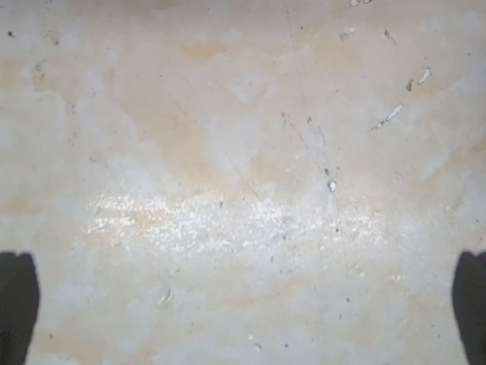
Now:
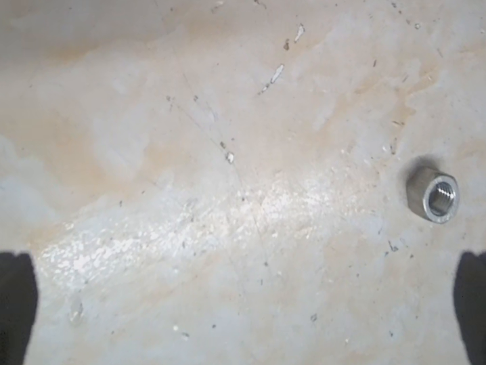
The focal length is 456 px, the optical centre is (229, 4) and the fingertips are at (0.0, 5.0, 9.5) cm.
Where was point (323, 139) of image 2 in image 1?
[430, 189]
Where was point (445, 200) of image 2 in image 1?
out of view
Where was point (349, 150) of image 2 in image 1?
[454, 207]
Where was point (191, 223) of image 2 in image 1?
[283, 240]
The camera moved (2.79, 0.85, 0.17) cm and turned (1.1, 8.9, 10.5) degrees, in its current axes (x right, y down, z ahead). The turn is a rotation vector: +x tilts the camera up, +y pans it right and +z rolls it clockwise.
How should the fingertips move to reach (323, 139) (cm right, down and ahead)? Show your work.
In image 1: (430, 189)
Lens distortion: small
Without the rotation = (430, 189) rotated by (-1.1, -8.9, -10.5) degrees = (380, 157)
Parallax in x = 380 − 323 = 57 px
Pixels from centre = 380 − 229 = 151 px
Depth = (focal length × move right − pixels from centre × move ahead) / parallax = (456 × 2.79 − 151 × 0.17) / 57 = (1272.24 − 25.67) / 57 = 1246.57 / 57 = 21.9 cm
Right of the camera ≈ 4.5 cm
Down from the camera ≈ 6.0 cm
From the fingertips = (right, down, depth) − fingertips = (4.5, 6.0, 21.9) − (0.0, 5.0, 9.5) = (4.5, 1.0, 12.4) cm
If I closed now, would that point be between the fingertips? no
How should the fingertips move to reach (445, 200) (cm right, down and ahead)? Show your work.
In image 1: out of view, so can't triangulate
Estimated depth ≈ 23.7 cm
Right of the camera ≈ 11.1 cm
Down from the camera ≈ 9.5 cm
From the fingertips = (right, down, depth) − fingertips = (11.1, 9.5, 23.7) − (0.0, 5.0, 9.5) = (11.1, 4.5, 14.2) cm
If I closed now, would that point be between the fingertips? no
